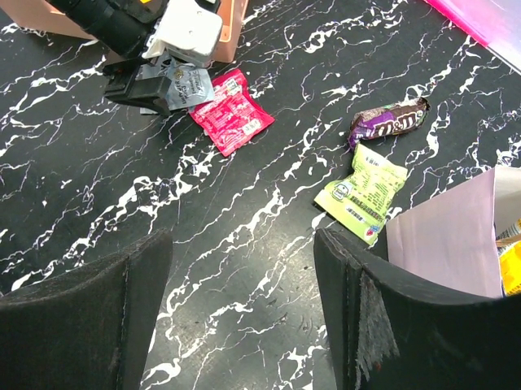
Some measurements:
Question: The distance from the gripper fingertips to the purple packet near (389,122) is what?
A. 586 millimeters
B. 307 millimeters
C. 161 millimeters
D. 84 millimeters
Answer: B. 307 millimeters

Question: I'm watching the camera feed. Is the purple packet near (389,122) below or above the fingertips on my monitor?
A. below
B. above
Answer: B. above

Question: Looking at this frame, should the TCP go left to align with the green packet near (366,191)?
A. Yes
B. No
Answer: B. No

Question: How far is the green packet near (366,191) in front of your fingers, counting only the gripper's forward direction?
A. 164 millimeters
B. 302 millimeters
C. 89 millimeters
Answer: A. 164 millimeters

